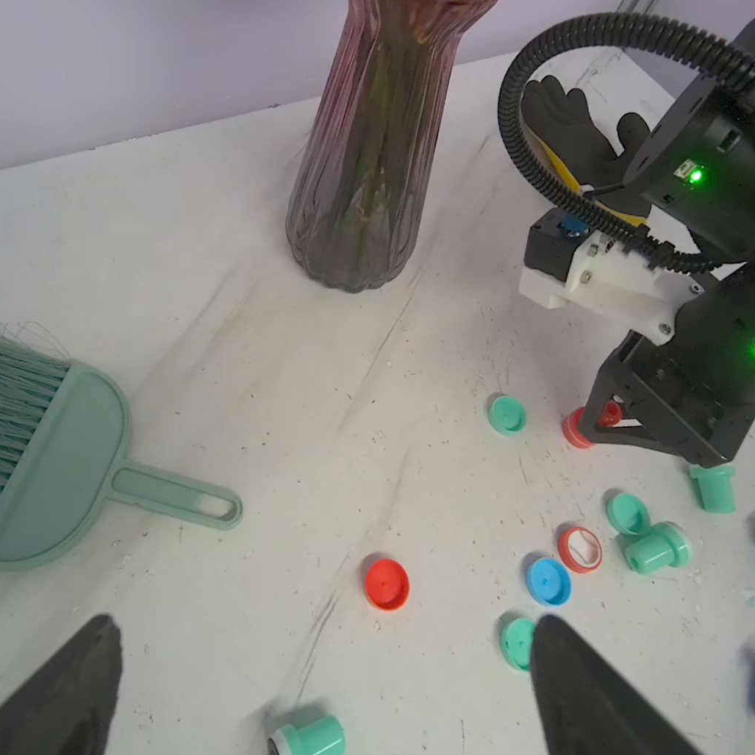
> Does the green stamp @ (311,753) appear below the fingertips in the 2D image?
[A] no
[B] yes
B
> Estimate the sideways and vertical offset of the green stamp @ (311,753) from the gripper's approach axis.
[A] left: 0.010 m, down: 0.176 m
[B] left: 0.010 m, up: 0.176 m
A
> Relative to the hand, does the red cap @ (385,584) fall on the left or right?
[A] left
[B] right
B
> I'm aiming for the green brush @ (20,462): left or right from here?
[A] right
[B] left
B
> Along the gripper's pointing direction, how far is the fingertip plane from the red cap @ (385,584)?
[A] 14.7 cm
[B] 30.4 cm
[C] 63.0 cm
A
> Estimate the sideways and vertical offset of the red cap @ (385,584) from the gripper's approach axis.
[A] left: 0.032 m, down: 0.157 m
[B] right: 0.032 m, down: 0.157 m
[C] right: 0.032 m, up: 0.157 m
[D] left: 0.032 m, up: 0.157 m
B
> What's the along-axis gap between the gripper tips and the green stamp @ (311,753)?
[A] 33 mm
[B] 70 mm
B
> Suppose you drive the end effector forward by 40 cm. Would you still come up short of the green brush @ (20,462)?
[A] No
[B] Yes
A
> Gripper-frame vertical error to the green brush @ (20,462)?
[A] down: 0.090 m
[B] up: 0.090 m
A
